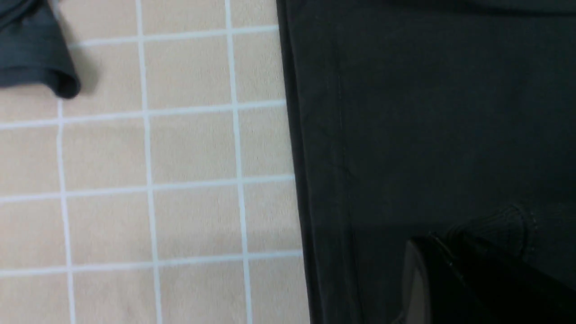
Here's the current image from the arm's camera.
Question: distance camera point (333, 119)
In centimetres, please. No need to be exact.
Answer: Point (333, 119) sits about 21 cm away.

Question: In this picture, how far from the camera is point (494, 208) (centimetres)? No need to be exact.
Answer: 20 cm from the camera.

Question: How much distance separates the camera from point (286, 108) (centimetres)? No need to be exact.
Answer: Looks like 21 cm.

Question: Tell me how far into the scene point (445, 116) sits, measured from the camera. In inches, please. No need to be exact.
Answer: 8 in or so.

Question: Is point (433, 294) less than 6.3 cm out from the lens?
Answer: Nope.

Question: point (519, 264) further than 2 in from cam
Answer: Yep.

